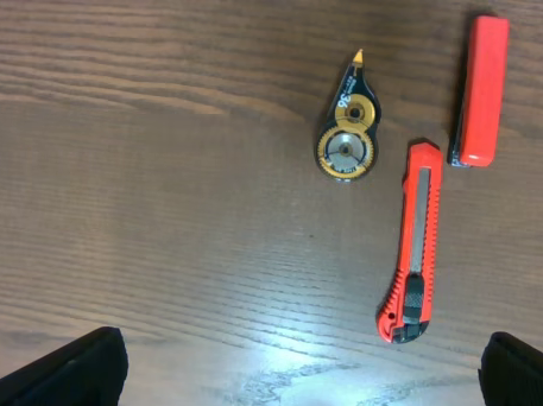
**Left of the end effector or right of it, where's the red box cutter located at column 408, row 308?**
right

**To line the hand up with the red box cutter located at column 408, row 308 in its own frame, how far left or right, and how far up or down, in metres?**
right: 0.078 m and down: 0.113 m

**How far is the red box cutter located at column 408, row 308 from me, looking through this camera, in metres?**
0.281 m

